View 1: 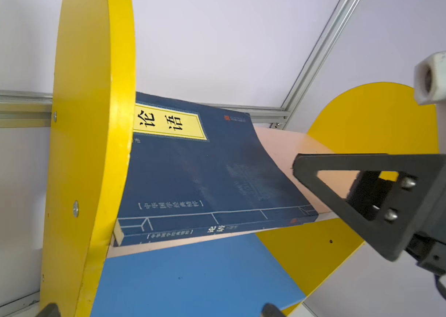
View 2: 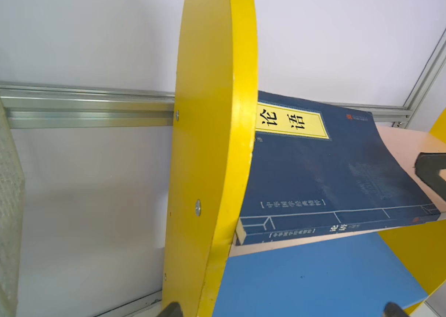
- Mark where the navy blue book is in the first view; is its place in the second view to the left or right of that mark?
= right
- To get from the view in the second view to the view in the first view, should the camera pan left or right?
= right
